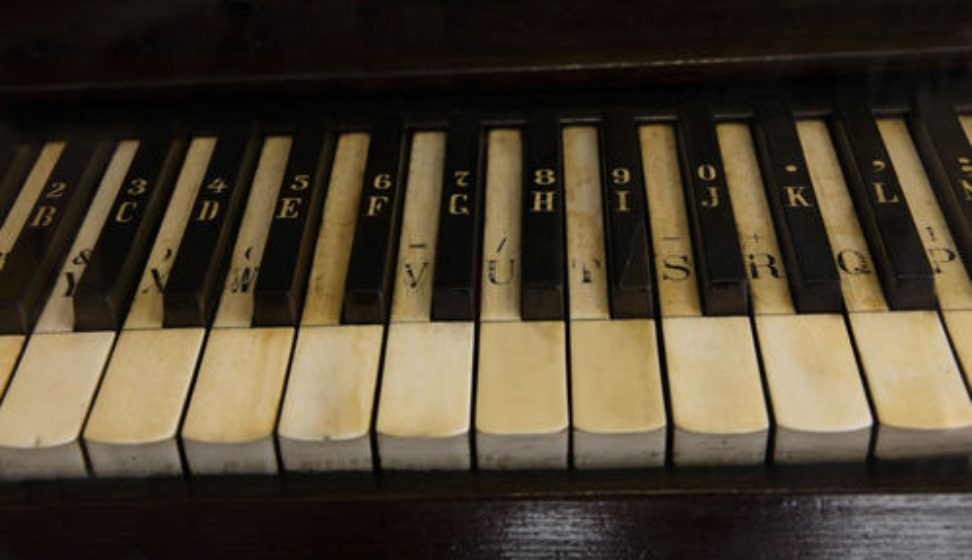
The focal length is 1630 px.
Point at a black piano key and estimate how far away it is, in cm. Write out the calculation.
Position in the image: (796, 212)
Endpoints: (766, 102), (823, 312)
Size in the image = sqrt((823 - 766)^2 + (312 - 102)^2) = 218 px
True size ≈ 6.2 cm
Depth = focal length * true size / size in the image = 1630 * 6.2 / 218 = 46.4 cm
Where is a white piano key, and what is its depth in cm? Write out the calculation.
Position in the image: (698, 339)
Endpoints: (648, 129), (733, 463)
Size in the image = sqrt((733 - 648)^2 + (463 - 129)^2) = 345 px
True size ≈ 9.1 cm
Depth = focal length * true size / size in the image = 1630 * 9.1 / 345 = 43.0 cm
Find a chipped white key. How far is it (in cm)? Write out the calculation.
Position in the image: (603, 341)
Endpoints: (572, 127), (626, 465)
Size in the image = sqrt((626 - 572)^2 + (465 - 127)^2) = 342 px
True size ≈ 9.1 cm
Depth = focal length * true size / size in the image = 1630 * 9.1 / 342 = 43.4 cm
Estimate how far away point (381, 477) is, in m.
0.426
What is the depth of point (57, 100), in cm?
51.5
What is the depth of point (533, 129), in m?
0.509
